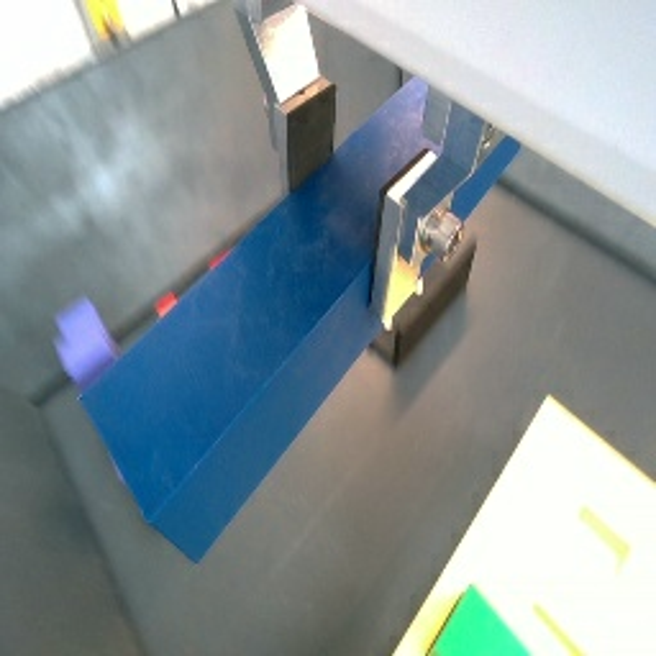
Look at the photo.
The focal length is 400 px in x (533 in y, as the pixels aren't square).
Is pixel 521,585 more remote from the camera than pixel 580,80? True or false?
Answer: true
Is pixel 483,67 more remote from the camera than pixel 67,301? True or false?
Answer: false
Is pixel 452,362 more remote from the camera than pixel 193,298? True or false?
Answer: true
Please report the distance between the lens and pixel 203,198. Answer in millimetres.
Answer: about 473 millimeters
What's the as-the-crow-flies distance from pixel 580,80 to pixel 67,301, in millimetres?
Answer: about 462 millimeters
